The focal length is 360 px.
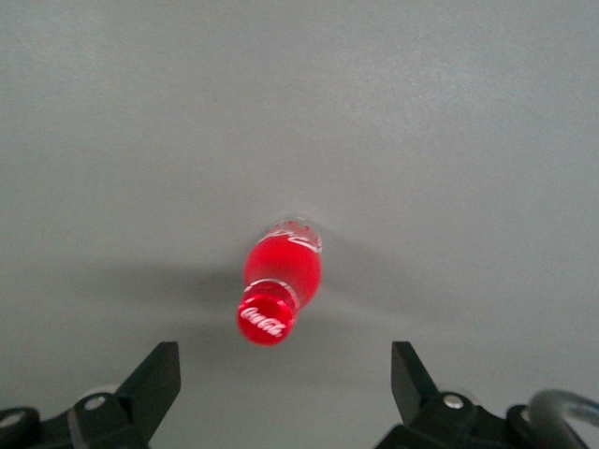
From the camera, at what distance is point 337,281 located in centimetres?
34.2

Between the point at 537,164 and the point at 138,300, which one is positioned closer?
the point at 537,164

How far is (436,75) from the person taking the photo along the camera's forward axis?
31.5cm

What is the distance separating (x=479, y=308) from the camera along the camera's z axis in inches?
13.52

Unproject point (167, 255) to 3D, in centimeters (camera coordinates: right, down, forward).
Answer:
(-13.0, 2.9, 34.2)

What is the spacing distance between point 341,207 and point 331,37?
149 millimetres

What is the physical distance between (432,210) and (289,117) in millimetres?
156

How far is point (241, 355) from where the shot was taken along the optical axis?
1.164 ft

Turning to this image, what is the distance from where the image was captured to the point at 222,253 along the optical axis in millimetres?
341

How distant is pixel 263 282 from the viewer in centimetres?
16.5

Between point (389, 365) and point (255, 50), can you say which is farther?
point (389, 365)

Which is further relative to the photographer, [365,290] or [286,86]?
[365,290]

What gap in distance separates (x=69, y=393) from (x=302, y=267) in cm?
32.5

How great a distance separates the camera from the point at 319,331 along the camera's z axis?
35.0cm

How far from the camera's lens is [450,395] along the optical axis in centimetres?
9.6

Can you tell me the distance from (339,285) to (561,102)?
25.7cm

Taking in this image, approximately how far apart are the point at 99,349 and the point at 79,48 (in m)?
0.285

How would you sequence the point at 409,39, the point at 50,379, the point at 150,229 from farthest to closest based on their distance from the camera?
the point at 50,379, the point at 150,229, the point at 409,39

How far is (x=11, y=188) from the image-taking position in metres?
0.336

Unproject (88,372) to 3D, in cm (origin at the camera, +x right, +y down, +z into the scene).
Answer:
(-21.7, 14.9, 36.1)

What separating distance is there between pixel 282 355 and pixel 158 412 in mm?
244

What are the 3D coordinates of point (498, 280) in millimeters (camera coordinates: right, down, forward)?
(184, 52, 339)

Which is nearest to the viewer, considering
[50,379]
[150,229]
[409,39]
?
[409,39]
